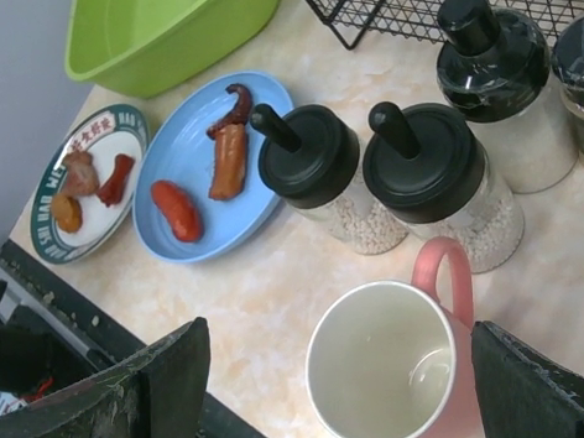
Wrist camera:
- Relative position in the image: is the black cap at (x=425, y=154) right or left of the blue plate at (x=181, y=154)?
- Right.
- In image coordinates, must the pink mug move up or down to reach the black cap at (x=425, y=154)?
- Up.
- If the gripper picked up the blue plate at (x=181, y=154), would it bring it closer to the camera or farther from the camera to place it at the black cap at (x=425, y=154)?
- Closer.
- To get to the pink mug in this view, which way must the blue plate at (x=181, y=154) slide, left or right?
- Right.
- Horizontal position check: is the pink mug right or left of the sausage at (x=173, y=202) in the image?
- Right.
